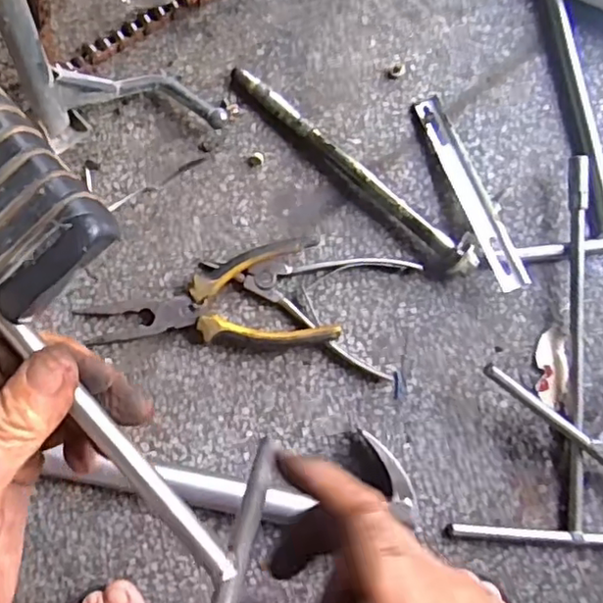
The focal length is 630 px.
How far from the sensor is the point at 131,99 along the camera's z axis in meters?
0.485

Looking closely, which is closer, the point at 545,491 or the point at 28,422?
the point at 28,422

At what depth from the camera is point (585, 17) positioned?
1.786 ft

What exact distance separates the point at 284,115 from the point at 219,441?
0.258 m

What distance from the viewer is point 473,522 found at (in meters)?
0.513

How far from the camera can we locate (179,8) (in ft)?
1.599

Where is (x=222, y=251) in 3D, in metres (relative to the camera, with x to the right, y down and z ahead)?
(-0.064, -0.042, 0.490)

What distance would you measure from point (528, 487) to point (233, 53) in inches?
16.20

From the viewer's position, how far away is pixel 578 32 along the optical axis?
0.542 metres

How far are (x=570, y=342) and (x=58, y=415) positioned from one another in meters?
0.422

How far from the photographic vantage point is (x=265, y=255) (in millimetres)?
468

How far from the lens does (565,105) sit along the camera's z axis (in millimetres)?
535

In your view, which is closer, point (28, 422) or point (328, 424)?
point (28, 422)

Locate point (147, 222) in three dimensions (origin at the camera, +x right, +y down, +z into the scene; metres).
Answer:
(-0.123, -0.065, 0.482)

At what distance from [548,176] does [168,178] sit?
1.016 ft

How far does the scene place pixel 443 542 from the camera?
19.95 inches

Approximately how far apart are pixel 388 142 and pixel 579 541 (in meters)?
0.332

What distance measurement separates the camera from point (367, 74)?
0.515 metres

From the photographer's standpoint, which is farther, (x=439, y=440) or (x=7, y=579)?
(x=439, y=440)

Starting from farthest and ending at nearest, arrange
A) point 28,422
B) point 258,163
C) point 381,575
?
point 258,163
point 381,575
point 28,422

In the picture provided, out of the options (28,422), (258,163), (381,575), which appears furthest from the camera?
(258,163)

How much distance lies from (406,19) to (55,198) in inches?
17.19

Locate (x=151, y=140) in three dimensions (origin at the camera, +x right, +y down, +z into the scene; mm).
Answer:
(-122, -131, 486)
